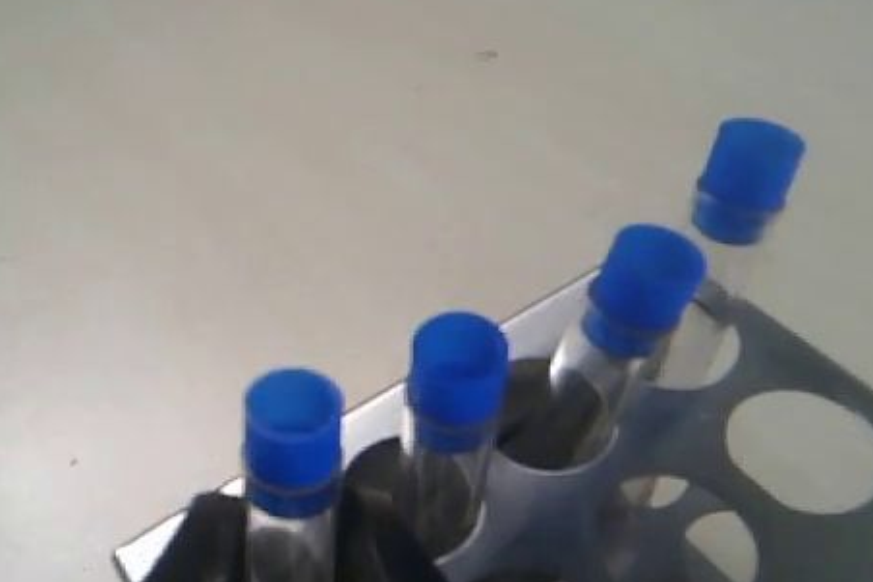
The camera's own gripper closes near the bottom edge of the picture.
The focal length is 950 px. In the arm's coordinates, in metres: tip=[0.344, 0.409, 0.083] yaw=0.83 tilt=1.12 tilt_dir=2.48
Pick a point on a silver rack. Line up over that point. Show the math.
Silver rack: at (821, 559)
Going straight down, the gripper lands at: (292, 559)
Error right in the image ≈ 0.070 m
Error up in the image ≈ 0.004 m
Image right, in the arm's axes = (cos(yaw), sin(yaw)) = (cos(0.83), sin(0.83)) = (0.675, 0.738)
Image up, in the arm's axes = (-sin(yaw), cos(yaw)) = (-0.738, 0.675)
Move = error right × image right + error up × image up = 0.070 × (0.675, 0.738) + 0.004 × (-0.738, 0.675) = (0.044, 0.054) m
Target = tip + move = (0.344, 0.409) + (0.044, 0.054) = (0.388, 0.463) m
Length of the move = √(0.044² + 0.054²) = 0.070 m
Already lined up (within 0.02 m)? 0.070 ≥ 0.02, so no
